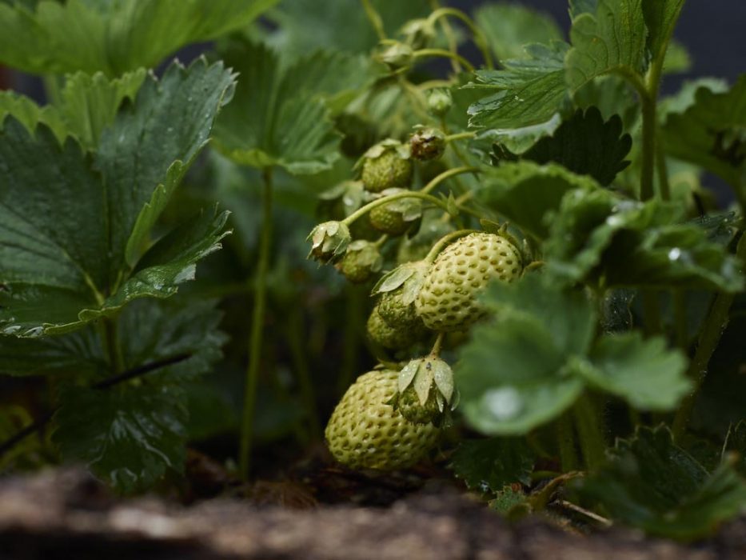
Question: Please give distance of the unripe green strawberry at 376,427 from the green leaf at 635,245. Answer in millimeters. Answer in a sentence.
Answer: The vector from the unripe green strawberry at 376,427 to the green leaf at 635,245 has a length of 90 mm.

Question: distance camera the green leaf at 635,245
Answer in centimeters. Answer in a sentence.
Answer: The green leaf at 635,245 has a depth from the camera of 29 cm.

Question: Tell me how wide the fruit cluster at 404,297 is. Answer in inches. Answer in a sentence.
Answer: To grasp the fruit cluster at 404,297, the gripper must open about 2 in.

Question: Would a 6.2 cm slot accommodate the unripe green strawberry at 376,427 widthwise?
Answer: Yes

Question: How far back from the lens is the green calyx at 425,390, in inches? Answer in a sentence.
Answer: Seen from the camera, the green calyx at 425,390 lies at a depth of 13 in.

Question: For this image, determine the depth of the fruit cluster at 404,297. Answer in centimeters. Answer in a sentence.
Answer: The distance from the camera to the fruit cluster at 404,297 is 35 cm.

